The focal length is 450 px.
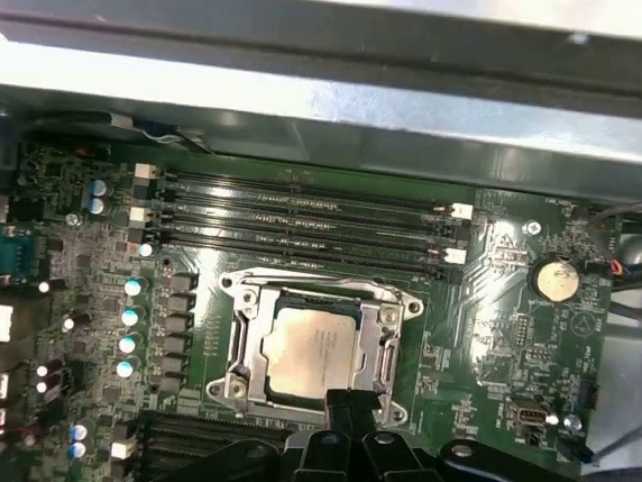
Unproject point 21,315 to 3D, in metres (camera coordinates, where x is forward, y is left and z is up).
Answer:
(0.210, 0.143, -0.035)

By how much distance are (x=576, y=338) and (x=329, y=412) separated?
0.499 ft

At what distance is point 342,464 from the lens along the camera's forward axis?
10.0 cm

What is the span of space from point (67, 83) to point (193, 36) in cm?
2.3

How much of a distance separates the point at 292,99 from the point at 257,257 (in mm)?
159

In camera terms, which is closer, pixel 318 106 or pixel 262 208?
pixel 318 106

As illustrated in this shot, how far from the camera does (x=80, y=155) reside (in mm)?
227

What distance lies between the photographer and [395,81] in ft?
0.234

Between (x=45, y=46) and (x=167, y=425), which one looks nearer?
(x=45, y=46)

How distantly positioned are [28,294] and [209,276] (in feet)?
0.293

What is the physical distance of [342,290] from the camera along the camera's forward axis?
0.732ft

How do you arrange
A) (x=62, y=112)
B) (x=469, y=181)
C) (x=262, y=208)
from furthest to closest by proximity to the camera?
(x=262, y=208)
(x=469, y=181)
(x=62, y=112)

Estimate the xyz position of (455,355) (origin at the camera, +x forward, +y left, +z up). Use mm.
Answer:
(226, -68, -58)

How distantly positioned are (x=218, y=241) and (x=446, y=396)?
0.141m

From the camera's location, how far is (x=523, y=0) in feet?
0.224

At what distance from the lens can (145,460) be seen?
228mm

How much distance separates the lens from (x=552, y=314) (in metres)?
0.223

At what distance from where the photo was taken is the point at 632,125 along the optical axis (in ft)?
0.231

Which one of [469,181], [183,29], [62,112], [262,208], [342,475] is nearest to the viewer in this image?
[183,29]

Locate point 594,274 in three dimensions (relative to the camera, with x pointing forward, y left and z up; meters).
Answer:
(0.221, -0.137, -0.017)

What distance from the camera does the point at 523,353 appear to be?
0.225 metres

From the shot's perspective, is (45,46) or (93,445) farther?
(93,445)
